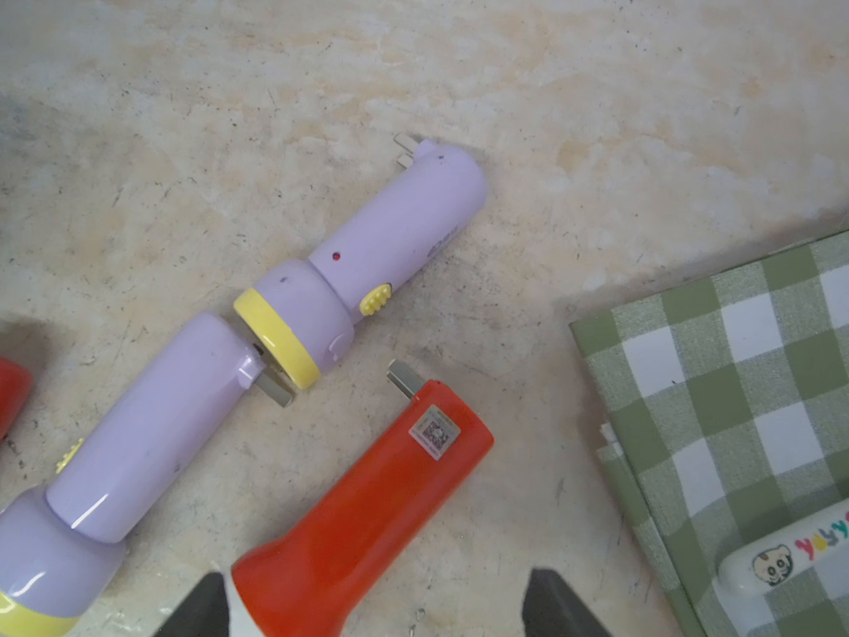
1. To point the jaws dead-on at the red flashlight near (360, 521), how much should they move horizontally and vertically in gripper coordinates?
left: 0.01 meters and down: 0.05 meters
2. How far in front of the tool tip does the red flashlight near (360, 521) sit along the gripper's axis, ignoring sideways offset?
0.06 meters
